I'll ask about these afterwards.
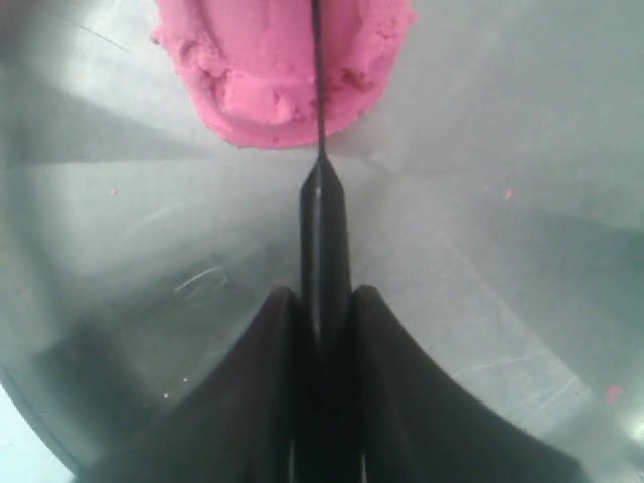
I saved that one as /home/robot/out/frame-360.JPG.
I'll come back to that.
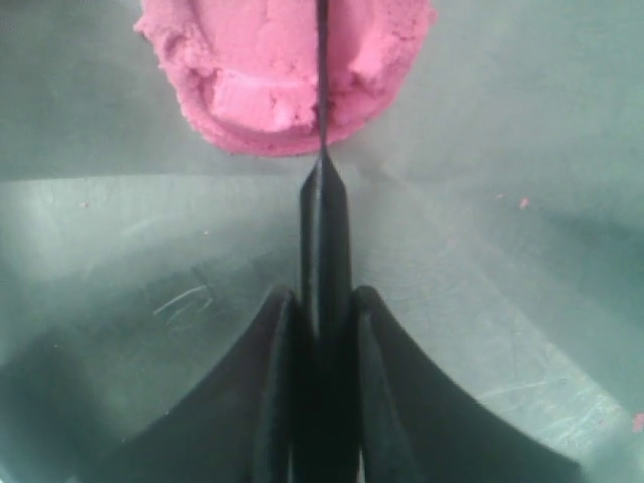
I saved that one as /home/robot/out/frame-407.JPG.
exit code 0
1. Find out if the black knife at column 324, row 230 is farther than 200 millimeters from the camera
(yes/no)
No.
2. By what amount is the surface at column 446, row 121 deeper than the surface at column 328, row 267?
31 millimeters.
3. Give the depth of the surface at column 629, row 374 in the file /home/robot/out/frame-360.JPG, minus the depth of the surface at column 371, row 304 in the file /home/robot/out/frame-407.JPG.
57 millimeters.
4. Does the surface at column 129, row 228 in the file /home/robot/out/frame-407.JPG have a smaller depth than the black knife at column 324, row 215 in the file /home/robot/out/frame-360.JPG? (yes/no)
No.
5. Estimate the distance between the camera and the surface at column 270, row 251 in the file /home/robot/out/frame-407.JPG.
138 millimeters.
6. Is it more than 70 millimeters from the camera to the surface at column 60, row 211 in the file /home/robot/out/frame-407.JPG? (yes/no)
Yes.
